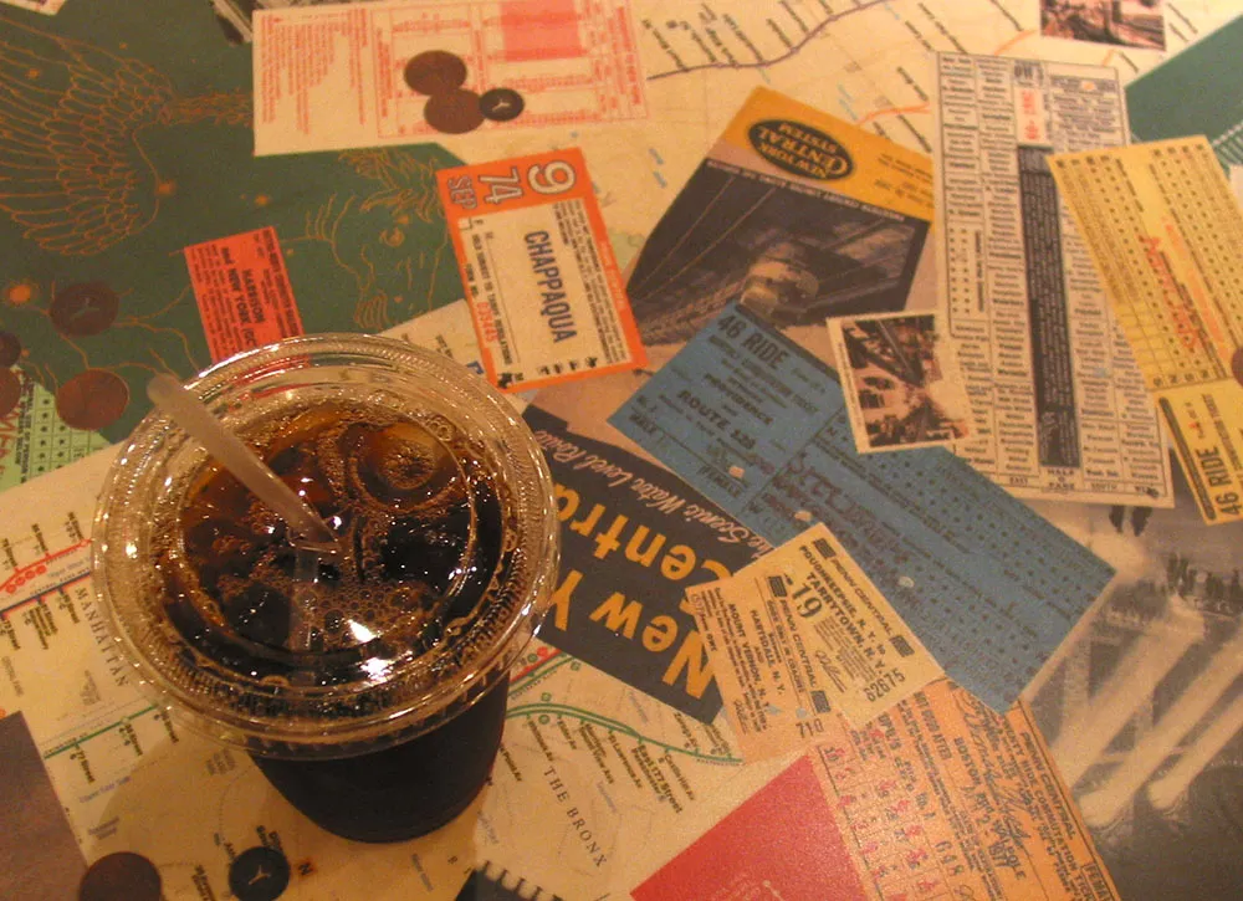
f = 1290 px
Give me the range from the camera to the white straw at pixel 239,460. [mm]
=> 264 millimetres
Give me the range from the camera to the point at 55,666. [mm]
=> 344 millimetres
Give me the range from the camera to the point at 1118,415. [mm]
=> 398 millimetres
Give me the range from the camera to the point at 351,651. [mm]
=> 278 millimetres
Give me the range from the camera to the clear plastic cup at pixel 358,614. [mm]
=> 281 millimetres
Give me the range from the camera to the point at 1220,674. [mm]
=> 373 millimetres
